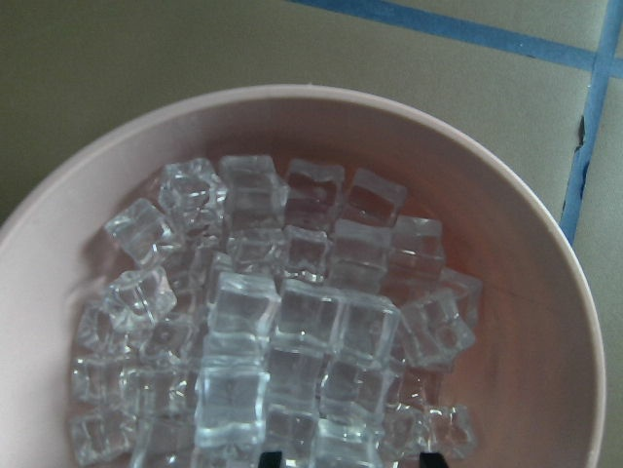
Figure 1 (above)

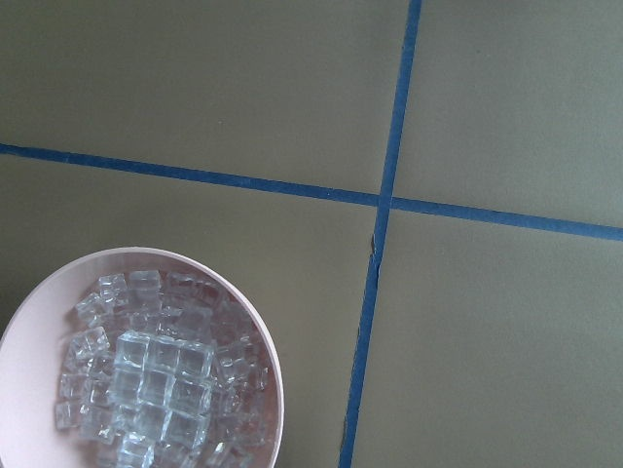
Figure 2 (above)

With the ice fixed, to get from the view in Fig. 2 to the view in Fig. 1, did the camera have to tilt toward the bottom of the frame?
yes
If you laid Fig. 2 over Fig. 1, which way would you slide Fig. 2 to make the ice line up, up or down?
up
